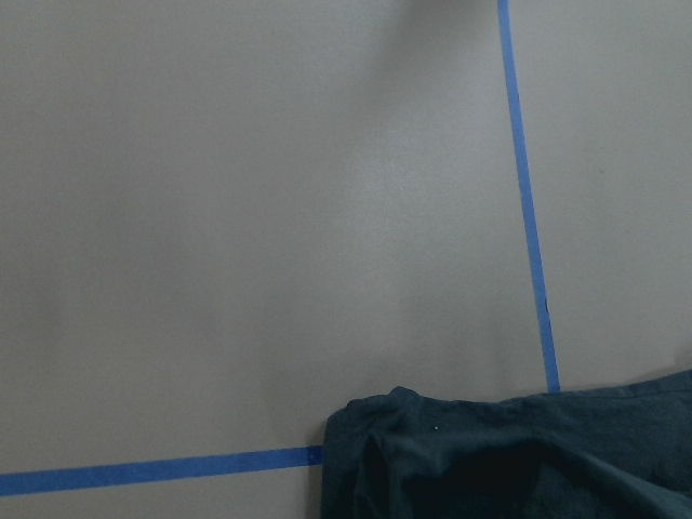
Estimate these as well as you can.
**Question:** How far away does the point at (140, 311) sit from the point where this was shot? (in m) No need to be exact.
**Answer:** In camera coordinates, the point at (140, 311) has a depth of 0.27m.

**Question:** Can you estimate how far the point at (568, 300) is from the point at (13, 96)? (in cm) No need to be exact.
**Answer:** The distance separating the point at (13, 96) and the point at (568, 300) is roughly 36cm.

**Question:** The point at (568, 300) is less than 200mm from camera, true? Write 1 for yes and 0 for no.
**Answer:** 0

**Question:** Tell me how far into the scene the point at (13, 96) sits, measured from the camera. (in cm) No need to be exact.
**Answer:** From the lens, the point at (13, 96) is about 27cm away.

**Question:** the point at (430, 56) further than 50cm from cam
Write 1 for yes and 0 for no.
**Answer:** 0

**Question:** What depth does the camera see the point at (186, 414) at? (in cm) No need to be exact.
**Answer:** The depth of the point at (186, 414) is 26cm.

